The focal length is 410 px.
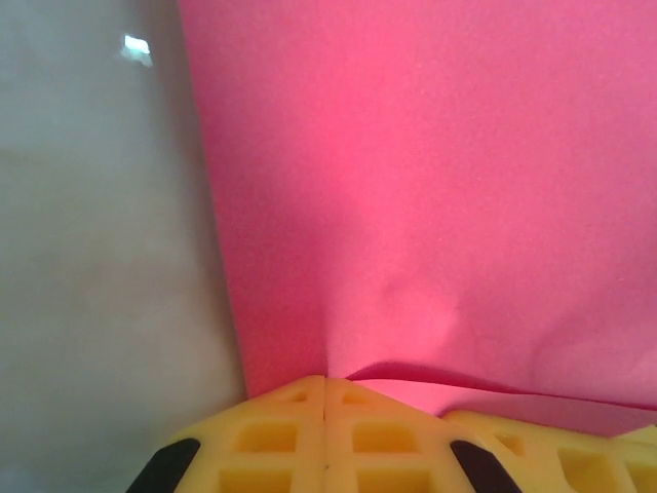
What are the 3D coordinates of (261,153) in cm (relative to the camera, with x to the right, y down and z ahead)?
(-1.1, -1.7, 7.3)

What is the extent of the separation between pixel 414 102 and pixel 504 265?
4.3cm

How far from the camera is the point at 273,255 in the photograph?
79 millimetres

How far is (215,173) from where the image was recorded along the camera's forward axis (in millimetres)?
73

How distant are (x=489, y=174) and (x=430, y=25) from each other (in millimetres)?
32

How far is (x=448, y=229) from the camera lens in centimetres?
8.8

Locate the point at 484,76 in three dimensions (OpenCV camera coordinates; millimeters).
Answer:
(31, -33, 76)

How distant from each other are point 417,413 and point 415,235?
36 millimetres

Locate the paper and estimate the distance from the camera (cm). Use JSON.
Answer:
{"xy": [431, 185], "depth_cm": 8.4}

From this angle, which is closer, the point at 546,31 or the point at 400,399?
the point at 546,31

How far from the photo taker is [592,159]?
0.086 meters

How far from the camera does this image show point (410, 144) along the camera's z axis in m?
0.079

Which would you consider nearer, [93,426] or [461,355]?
[93,426]

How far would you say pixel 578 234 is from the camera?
0.301 ft

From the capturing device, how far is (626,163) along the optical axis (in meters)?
0.085

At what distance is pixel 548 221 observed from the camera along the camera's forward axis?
0.295ft

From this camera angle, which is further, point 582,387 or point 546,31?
point 582,387

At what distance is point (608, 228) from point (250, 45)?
86mm
